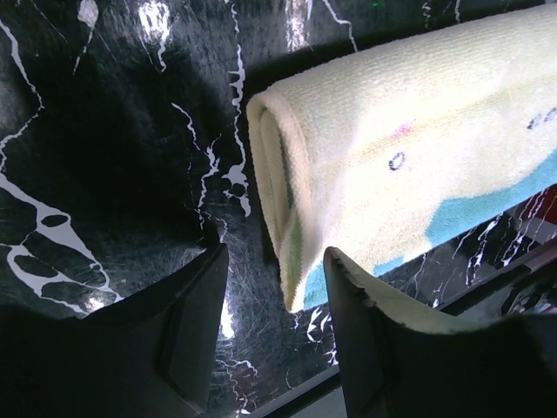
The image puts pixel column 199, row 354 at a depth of 0.103m.
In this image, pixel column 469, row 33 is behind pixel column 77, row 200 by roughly 0.025m.
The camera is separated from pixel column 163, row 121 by 0.115m.
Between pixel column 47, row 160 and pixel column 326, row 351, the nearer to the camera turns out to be pixel column 47, row 160.
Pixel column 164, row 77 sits 0.108m from the camera.
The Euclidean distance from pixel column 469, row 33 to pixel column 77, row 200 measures 0.165m.
